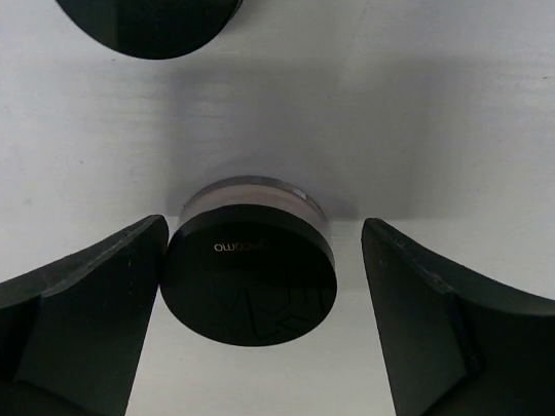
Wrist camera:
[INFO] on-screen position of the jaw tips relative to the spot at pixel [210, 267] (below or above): above
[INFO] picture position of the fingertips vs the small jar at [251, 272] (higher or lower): higher
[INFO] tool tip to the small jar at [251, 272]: 2.1 centimeters
